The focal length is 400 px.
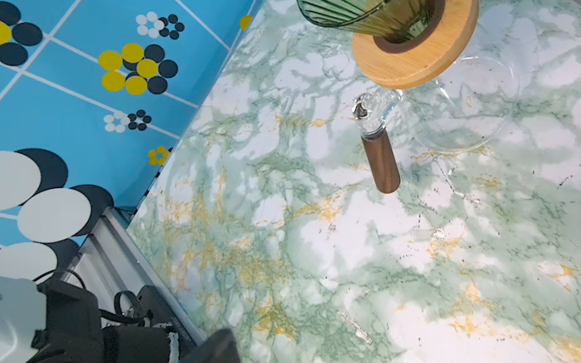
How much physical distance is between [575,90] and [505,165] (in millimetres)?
84

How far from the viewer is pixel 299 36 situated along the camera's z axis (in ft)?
1.876

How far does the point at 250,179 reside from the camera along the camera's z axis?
54.0 cm

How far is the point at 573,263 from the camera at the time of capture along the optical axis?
0.240 m

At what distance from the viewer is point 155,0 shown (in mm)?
687

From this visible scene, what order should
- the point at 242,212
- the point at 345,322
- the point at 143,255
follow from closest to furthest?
1. the point at 345,322
2. the point at 242,212
3. the point at 143,255

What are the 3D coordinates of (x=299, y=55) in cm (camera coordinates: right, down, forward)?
(1.4, -16.3, 55.5)

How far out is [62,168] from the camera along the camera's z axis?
723 mm

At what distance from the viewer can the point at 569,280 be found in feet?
0.788

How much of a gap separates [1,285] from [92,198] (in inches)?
13.93

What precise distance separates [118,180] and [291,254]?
419 mm

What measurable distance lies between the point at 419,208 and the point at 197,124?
0.429 meters

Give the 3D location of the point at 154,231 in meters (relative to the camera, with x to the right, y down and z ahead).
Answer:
(-0.170, 0.058, 0.652)

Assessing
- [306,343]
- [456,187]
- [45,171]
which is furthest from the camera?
[45,171]

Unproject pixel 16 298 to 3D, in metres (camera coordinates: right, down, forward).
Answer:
(-0.198, 0.079, 0.418)

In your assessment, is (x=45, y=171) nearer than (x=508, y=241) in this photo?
No

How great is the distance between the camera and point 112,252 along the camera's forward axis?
2.324ft

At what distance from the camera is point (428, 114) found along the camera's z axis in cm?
36.9

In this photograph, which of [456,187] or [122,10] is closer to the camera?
[456,187]

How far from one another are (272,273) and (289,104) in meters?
0.199

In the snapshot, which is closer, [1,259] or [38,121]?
[38,121]

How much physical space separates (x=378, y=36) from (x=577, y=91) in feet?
0.564

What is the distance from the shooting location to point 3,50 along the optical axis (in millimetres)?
635
